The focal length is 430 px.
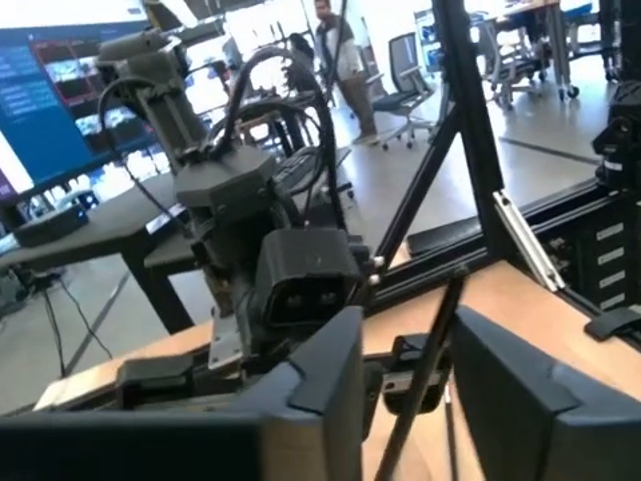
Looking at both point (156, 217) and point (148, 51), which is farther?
point (156, 217)

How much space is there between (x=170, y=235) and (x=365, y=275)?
913 mm

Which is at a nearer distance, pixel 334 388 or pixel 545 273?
pixel 334 388

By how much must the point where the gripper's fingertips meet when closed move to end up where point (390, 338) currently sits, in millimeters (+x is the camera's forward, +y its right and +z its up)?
(433, 69, -104)

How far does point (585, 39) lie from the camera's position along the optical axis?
4168 millimetres

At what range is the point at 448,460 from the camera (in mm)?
363

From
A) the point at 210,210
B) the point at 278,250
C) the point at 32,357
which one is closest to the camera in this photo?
the point at 278,250

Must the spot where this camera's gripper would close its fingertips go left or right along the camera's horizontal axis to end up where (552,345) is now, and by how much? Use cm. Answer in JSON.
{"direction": "right", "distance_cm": 22.4}

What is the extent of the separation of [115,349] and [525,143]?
3.281 meters

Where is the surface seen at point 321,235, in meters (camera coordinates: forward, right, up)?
(0.234, 0.001, 0.003)

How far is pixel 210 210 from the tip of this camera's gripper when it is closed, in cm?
18.7

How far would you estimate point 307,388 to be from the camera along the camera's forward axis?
65 mm

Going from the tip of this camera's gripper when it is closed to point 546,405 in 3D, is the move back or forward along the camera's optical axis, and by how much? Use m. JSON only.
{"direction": "back", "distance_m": 0.051}

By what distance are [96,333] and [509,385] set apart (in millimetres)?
3325

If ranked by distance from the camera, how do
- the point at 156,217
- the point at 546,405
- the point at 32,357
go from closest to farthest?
the point at 546,405 → the point at 156,217 → the point at 32,357

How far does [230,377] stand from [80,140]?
821 mm

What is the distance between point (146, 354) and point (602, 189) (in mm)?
778

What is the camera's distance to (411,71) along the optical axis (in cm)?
464.1

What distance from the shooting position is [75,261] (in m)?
1.046

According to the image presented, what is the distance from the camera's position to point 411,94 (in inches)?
184.70

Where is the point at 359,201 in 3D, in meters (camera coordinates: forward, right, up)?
(3.561, 0.332, 0.325)

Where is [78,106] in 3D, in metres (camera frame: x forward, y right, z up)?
(1.118, -0.592, 0.330)

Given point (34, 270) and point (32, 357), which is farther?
point (32, 357)

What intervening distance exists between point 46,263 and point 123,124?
0.418 metres

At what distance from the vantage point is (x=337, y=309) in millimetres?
242

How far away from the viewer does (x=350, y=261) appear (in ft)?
0.746

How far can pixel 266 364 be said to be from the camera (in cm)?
22.9
